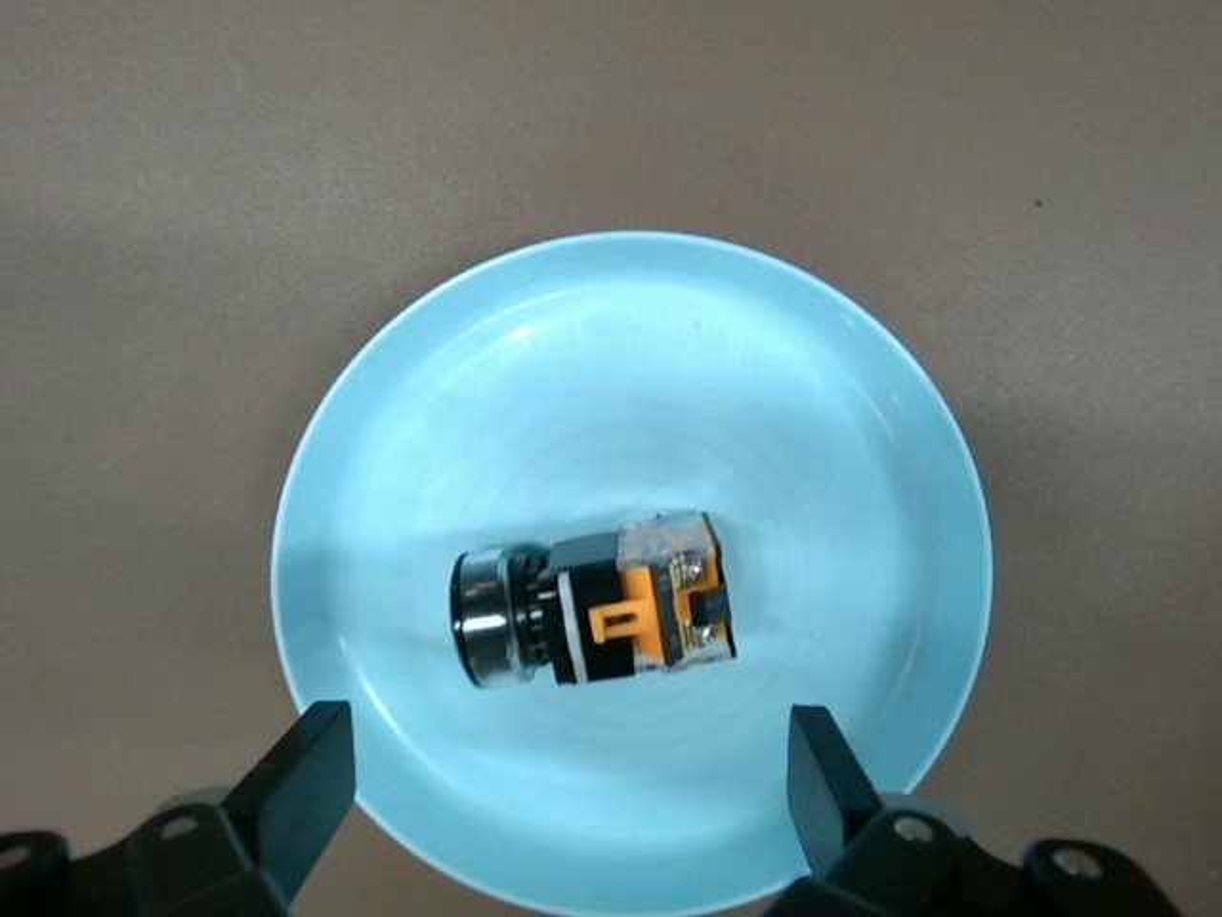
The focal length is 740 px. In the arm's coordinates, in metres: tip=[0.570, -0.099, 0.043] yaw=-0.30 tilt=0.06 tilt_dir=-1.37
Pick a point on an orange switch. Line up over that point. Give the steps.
Orange switch: at (596, 612)
Going straight down, the gripper lands at: (576, 657)
Error right in the picture ≈ 0.007 m
Error up in the picture ≈ 0.026 m
Picture right, in the arm's axes = (cos(yaw), sin(yaw)) = (cos(-0.30), sin(-0.30)) = (0.955, -0.296)
Picture up, in the arm's axes = (-sin(yaw), cos(yaw)) = (0.296, 0.955)
Move = error right · picture right + error up · picture up = 0.007 · (0.955, -0.296) + 0.026 · (0.296, 0.955) = (0.014, 0.023) m
New position = tip + move = (0.570, -0.099) + (0.014, 0.023) = (0.584, -0.076) m
Distance to move = √(0.014² + 0.023²) = 0.027 m
Already lined up (within 0.02 m)? 0.027 ≥ 0.02, so no
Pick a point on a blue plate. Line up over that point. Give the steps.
Blue plate: at (631, 344)
Going straight down, the gripper lands at: (576, 657)
Error right in the picture ≈ 0.017 m
Error up in the picture ≈ 0.088 m
Picture right, in the arm's axes = (cos(yaw), sin(yaw)) = (cos(-0.30), sin(-0.30)) = (0.955, -0.296)
Picture up, in the arm's axes = (-sin(yaw), cos(yaw)) = (0.296, 0.955)
Move = error right · picture right + error up · picture up = 0.017 · (0.955, -0.296) + 0.088 · (0.296, 0.955) = (0.042, 0.079) m
New position = tip + move = (0.570, -0.099) + (0.042, 0.079) = (0.612, -0.020) m
Distance to move = √(0.042² + 0.079²) = 0.089 m
Already lined up (within 0.02 m)? 0.089 ≥ 0.02, so no
